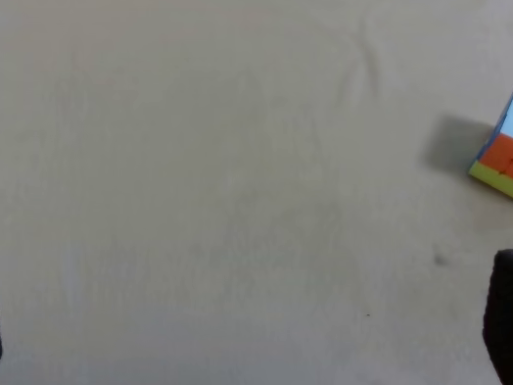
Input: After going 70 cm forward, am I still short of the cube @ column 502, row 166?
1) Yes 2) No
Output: 2
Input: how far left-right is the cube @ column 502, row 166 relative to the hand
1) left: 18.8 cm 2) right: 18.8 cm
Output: 2
